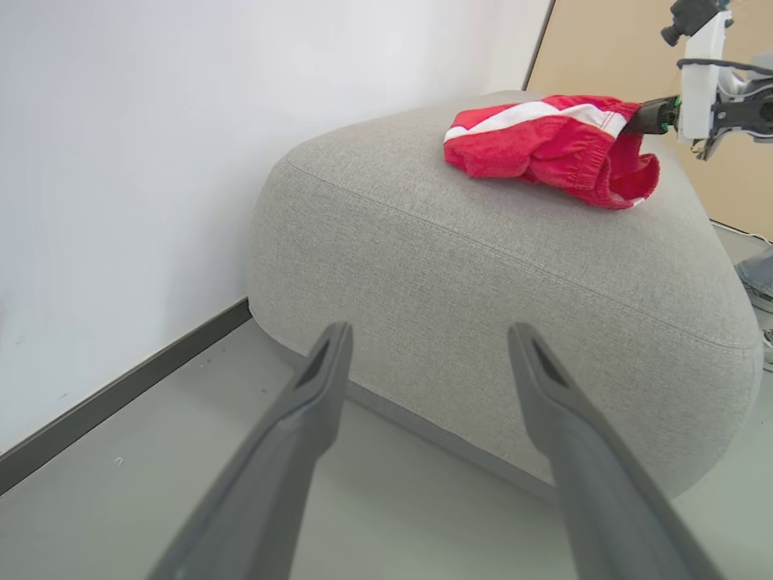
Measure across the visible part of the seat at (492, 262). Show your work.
Actual size ≈ 51.0 cm
Edge pixels: (283, 156), (756, 398)
Apparent size = sqrt((756 - 283)^2 + (398 - 156)^2) = 531 px
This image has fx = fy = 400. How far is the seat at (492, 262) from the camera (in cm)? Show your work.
Depth = focal length * actual size / apparent size = 400 * 51.0 / 531 = 38.4 cm
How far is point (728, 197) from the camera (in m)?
1.546
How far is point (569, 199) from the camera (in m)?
0.414
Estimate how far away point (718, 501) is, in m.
0.580
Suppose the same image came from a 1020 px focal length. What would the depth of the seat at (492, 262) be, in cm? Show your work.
Depth = focal length * actual size / apparent size = 1020 * 51.0 / 531 = 98.0 cm
